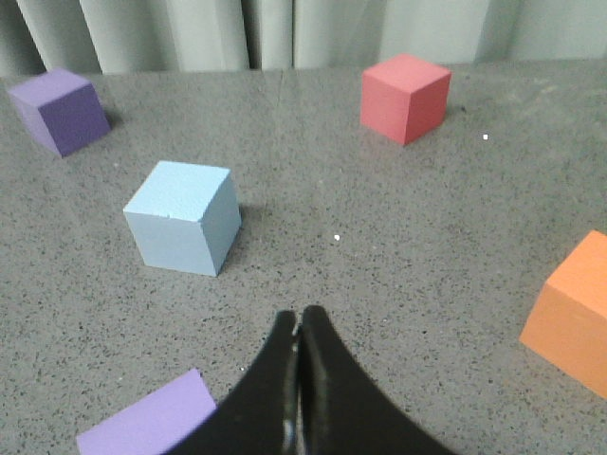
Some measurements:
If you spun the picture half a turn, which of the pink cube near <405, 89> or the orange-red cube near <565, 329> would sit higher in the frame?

the orange-red cube

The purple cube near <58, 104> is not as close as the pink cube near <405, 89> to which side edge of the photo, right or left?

right

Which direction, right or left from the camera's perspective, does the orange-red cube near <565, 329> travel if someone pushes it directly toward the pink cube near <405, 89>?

left

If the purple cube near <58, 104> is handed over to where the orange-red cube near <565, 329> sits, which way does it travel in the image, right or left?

right

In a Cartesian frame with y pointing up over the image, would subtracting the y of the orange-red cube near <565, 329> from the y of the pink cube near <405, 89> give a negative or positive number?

positive

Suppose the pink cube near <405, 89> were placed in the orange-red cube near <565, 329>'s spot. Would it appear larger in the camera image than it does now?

yes

